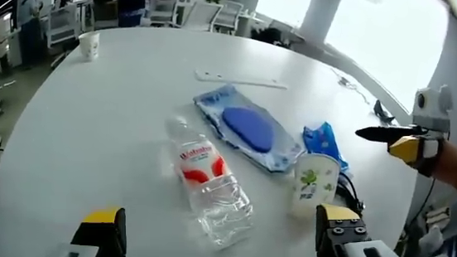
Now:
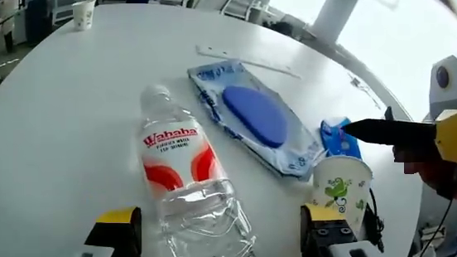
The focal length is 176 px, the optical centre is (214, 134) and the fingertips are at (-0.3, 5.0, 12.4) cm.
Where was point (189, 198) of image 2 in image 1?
[211, 188]
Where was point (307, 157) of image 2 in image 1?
[289, 157]
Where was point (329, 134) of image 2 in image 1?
[310, 137]
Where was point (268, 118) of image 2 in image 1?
[258, 131]
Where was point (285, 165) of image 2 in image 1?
[272, 164]
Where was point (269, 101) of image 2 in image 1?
[258, 116]
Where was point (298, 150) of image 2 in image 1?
[282, 152]
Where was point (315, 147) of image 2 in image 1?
[297, 148]
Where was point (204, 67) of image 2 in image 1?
[205, 94]
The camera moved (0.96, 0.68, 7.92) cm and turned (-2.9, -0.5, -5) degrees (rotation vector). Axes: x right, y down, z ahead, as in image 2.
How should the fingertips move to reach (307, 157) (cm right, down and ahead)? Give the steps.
Match in image 1: (289, 157)
Lens distortion: too large to triangulate
Estimated depth ≈ 19.6 cm
Right of the camera ≈ 11.6 cm
Down from the camera ≈ 2.8 cm
From the fingertips = (right, down, depth) - fingertips = (11.6, 2.8, 19.6) - (-0.3, 5.0, 12.4) = (11.9, -2.2, 7.2) cm
Between the fingers? no
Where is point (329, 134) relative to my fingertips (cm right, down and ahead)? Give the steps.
Match in image 1: (310, 137)
Lens distortion: too large to triangulate
Estimated depth ≈ 26.4 cm
Right of the camera ≈ 20.3 cm
Down from the camera ≈ 0.0 cm
From the fingertips = (right, down, depth) - fingertips = (20.3, 0.0, 26.4) - (-0.3, 5.0, 12.4) = (20.6, -5.0, 14.0) cm
Between the fingers? no
